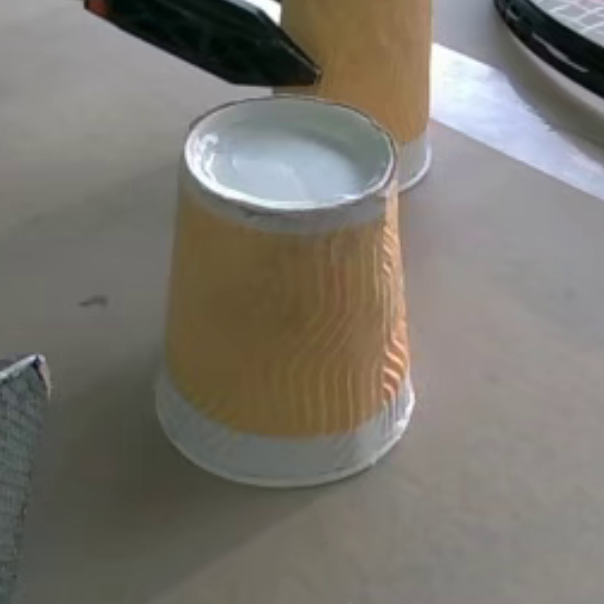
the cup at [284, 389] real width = 2.3 inches.
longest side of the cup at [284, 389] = 4.1 inches.
